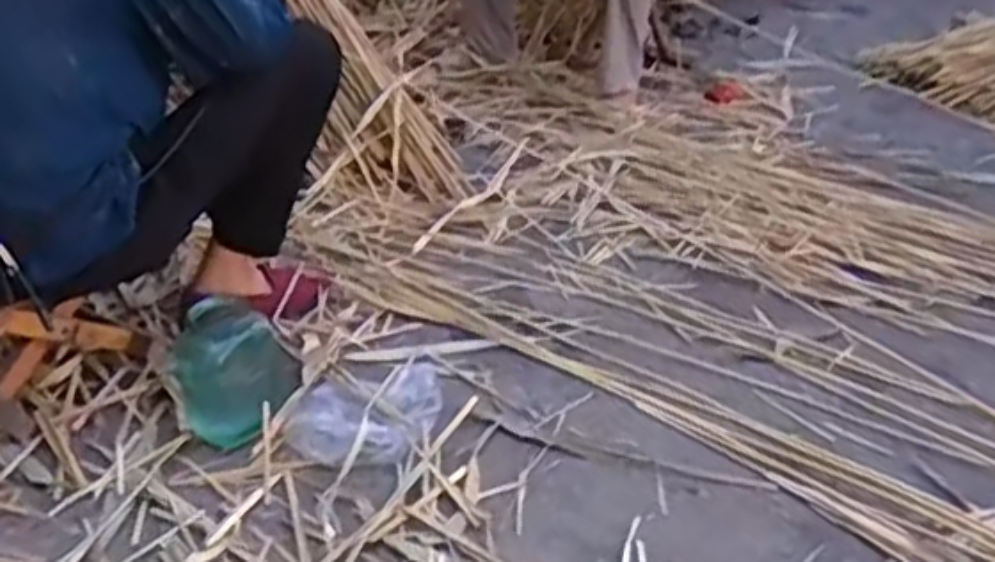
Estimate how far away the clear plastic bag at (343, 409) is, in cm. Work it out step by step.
Opposite edges: (283, 436), (443, 404)
True size ≈ 19.3 cm
Apparent size = √((443 − 283)² + (436 − 404)²) = 163 px
Focal length ≈ 1050 px
Depth = focal length × true size ÷ apparent size = 1050 × 19.3 ÷ 163 = 124.3 cm
